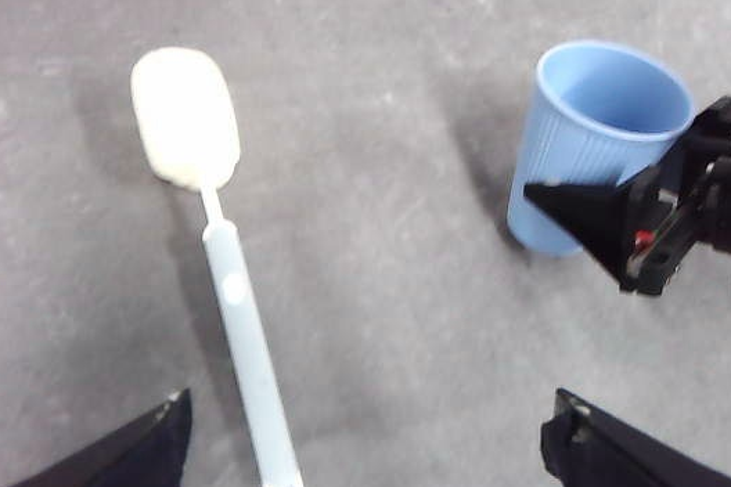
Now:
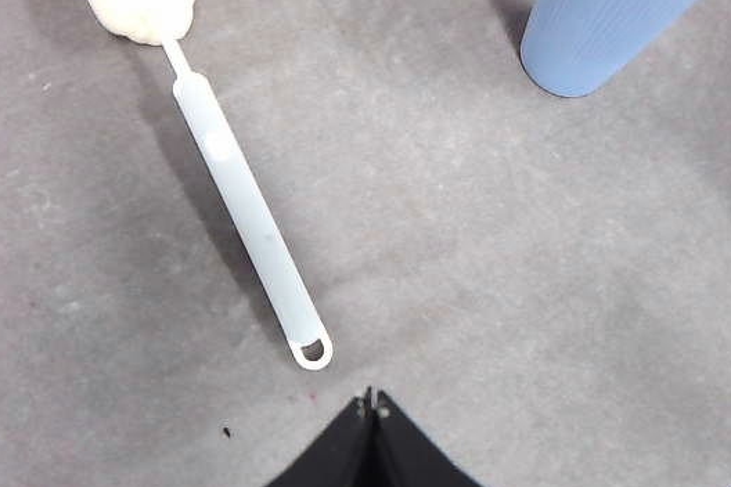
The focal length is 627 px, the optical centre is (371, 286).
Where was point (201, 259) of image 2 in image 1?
[194, 391]
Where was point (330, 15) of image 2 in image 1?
[352, 188]
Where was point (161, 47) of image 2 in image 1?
[199, 194]
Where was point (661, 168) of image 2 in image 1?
[630, 371]
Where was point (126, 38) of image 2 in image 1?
[169, 182]
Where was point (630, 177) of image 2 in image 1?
[601, 376]
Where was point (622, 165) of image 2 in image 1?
[595, 363]
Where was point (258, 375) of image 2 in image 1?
out of view
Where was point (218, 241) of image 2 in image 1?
[214, 375]
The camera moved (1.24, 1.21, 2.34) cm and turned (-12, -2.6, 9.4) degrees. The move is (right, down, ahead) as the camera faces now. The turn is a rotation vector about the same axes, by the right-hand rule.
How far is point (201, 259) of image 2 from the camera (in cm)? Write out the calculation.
Same point in image 1: (194, 391)
Lens distortion: small
Without the rotation = (194, 391) rotated by (12, 2.6, -9.4) degrees = (235, 283)
Disparity in x = 235 - 201 = 34 px
Pixels from centre = 235 - 371 = -136 px
Depth = (focal length * move right - pixels from centre * move ahead) / disparity = (627 * 1.24 - (-136) * 2.34) / 34 = (777.48 - (-318.24)) / 34 = 1095.72 / 34 = 32.2 cm
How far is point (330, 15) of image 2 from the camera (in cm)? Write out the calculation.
Same point in image 1: (352, 188)
Lens distortion: small
Without the rotation = (352, 188) rotated by (12, 2.6, -9.4) degrees = (352, 50)
Disparity in y = 50 - 15 = 35 px
Pixels from centre = 50 - 286 = -236 px
Depth = (focal length * move down - pixels from centre * move ahead) / disparity = (627 * 1.21 - (-236) * 2.34) / 35 = (758.67 - (-552.24)) / 35 = 1310.91 / 35 = 37.5 cm
